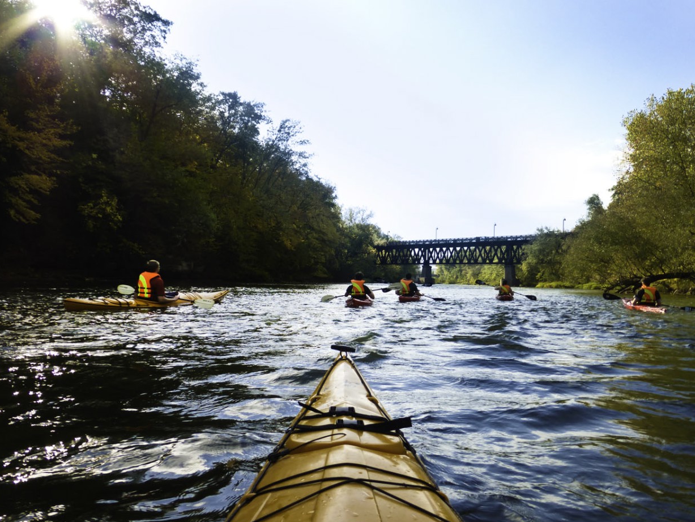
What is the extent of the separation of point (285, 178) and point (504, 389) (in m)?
44.9

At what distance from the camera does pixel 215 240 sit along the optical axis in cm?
3674

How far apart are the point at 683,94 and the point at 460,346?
82.1 ft

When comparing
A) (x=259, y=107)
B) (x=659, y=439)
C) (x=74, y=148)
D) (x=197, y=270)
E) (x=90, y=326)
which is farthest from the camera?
(x=259, y=107)

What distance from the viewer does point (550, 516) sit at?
2514 millimetres

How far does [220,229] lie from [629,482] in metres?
34.8

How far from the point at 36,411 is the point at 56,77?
932 inches

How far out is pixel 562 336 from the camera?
9749mm

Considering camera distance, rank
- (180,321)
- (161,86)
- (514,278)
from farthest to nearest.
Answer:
1. (514,278)
2. (161,86)
3. (180,321)

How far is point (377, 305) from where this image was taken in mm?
18352

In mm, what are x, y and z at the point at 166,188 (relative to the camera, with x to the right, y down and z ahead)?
(-11816, -4720, 27708)

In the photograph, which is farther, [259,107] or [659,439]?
[259,107]

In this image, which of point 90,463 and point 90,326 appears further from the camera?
point 90,326

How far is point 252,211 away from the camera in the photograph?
131 ft

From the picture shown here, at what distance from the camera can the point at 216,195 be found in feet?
119

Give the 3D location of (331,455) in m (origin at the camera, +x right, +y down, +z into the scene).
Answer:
(-0.08, 1.00, 2.19)

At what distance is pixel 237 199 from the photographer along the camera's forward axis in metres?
38.4

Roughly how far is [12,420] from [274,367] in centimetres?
307

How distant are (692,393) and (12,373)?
26.0ft

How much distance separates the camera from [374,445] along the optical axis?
2.39 meters

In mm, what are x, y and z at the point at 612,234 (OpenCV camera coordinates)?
(17196, -1724, 27629)

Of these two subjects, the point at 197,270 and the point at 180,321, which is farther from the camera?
the point at 197,270

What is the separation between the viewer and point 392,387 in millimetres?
5240
